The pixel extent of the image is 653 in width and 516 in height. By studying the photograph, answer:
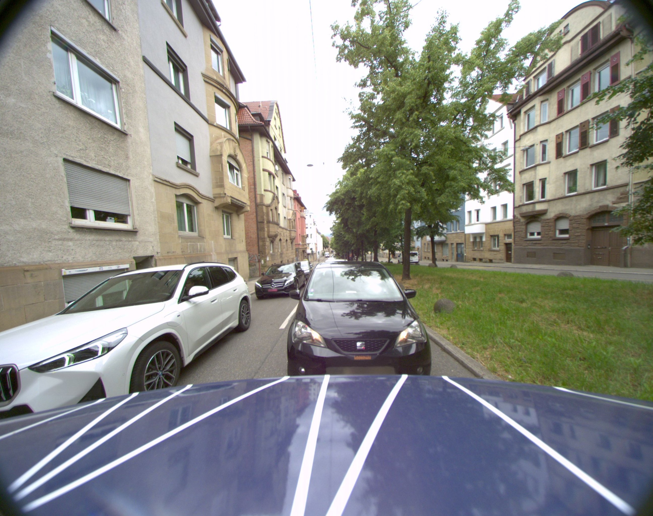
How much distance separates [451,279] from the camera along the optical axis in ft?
36.2

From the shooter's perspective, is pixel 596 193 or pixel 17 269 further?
pixel 596 193

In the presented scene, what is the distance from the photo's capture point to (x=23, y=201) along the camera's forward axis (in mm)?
4964

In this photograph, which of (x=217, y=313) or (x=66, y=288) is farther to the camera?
(x=66, y=288)

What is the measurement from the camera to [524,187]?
21.3m

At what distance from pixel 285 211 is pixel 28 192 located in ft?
93.3

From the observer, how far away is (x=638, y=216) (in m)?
4.98

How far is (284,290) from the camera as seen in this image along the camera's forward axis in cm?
924

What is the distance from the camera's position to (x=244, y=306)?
5408mm

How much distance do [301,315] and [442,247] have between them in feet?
134

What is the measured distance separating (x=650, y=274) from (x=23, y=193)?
24.5 metres

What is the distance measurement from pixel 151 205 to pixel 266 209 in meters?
14.7

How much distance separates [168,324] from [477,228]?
106ft

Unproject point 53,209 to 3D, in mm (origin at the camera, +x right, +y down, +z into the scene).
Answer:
(-6586, -1216, 5503)

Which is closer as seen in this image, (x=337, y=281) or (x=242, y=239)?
(x=337, y=281)

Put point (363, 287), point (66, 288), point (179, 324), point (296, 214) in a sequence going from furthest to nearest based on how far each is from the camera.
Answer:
point (296, 214)
point (66, 288)
point (363, 287)
point (179, 324)

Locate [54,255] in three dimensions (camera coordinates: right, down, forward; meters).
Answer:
(-6.53, -0.11, 5.49)

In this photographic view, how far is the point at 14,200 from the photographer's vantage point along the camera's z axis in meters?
4.83

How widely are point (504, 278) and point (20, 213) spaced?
620 inches

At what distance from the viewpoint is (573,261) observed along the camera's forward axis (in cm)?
1753

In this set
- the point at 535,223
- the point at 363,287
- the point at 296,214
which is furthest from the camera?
the point at 296,214

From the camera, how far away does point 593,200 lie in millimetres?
16058

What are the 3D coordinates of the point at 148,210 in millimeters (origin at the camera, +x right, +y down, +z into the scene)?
(-6534, -1840, 8361)
